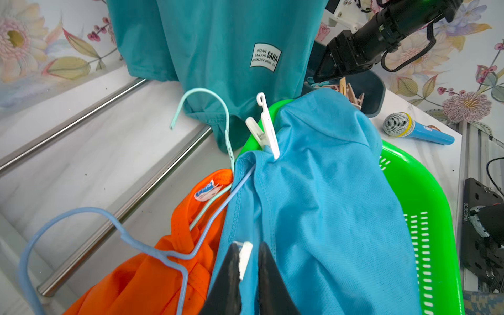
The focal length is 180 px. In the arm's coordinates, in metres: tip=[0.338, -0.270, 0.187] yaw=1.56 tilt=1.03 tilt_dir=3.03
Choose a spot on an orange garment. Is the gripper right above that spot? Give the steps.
Orange garment: pixel (140, 289)
Going straight down, the gripper lands at: (229, 264)
Offset right in the picture ≈ -0.069 m
Offset up in the picture ≈ -0.018 m
Picture right, in the arm's axes = (cos(yaw), sin(yaw)) = (cos(1.56), sin(1.56)) = (0.011, 1.000)
Picture up, in the arm's axes = (-sin(yaw), cos(yaw)) = (-1.000, 0.011)
Move = offset right × picture right + offset up × picture up = -0.069 × (0.011, 1.000) + (-0.018) × (-1.000, 0.011) = (0.017, -0.069) m
New position = tip + move = (0.338, -0.270) + (0.017, -0.069) = (0.355, -0.339) m
Distance to move = √(0.017² + (-0.069)²) = 0.071 m
Lined up (within 0.02 m)? 0.071 ≥ 0.02, so no
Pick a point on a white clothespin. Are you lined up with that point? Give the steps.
White clothespin: pixel (264, 137)
Going straight down, the gripper lands at: (229, 264)
Offset right in the picture ≈ 0.030 m
Offset up in the picture ≈ 0.123 m
Picture right, in the arm's axes = (cos(yaw), sin(yaw)) = (cos(1.56), sin(1.56)) = (0.011, 1.000)
Picture up, in the arm's axes = (-sin(yaw), cos(yaw)) = (-1.000, 0.011)
Move = offset right × picture right + offset up × picture up = 0.030 × (0.011, 1.000) + 0.123 × (-1.000, 0.011) = (-0.123, 0.031) m
New position = tip + move = (0.338, -0.270) + (-0.123, 0.031) = (0.215, -0.239) m
Distance to move = √((-0.123)² + 0.031²) = 0.127 m
Lined up (within 0.02 m)? 0.127 ≥ 0.02, so no
